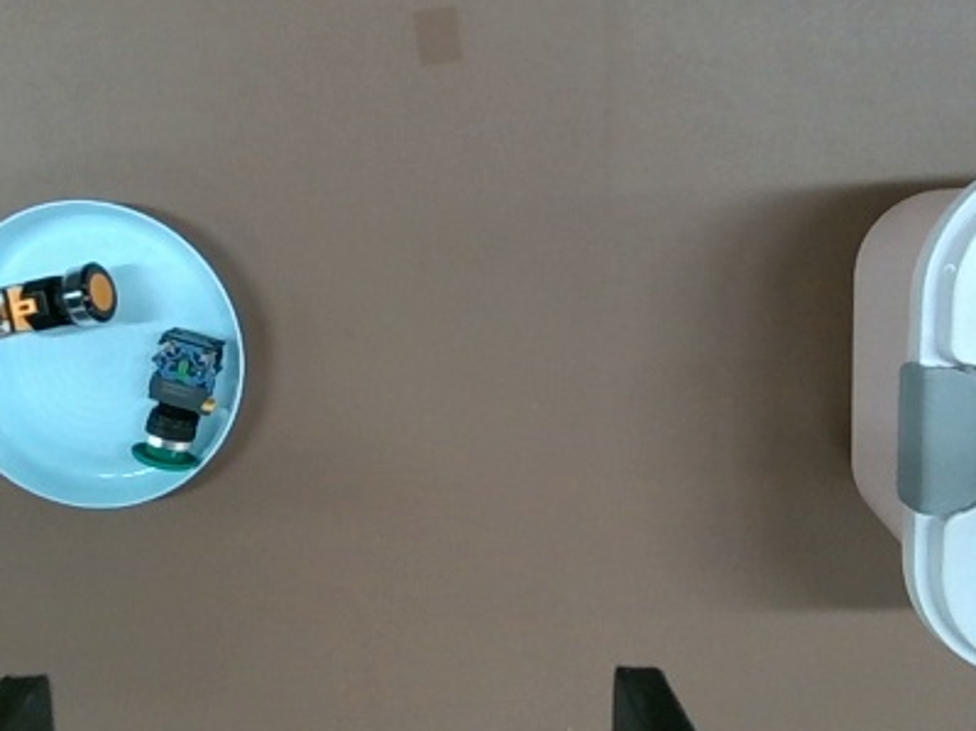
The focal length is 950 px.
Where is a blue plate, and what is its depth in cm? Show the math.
Location: (52, 407)
Edge pixels: (90, 201), (90, 507)
Size in the image = 507 - 201 = 306 px
Physical size ~ 18.3 cm
Distance from the camera = focal length * physical size / size in the image = 950 * 18.3 / 306 = 56.8 cm
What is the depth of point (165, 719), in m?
0.608
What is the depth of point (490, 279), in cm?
54.6
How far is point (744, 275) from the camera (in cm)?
53.6
